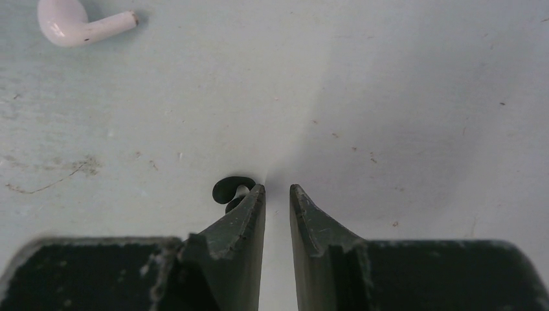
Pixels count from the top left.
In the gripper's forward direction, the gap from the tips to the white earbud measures 0.017 meters.
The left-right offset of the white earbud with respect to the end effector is 0.074 meters left.
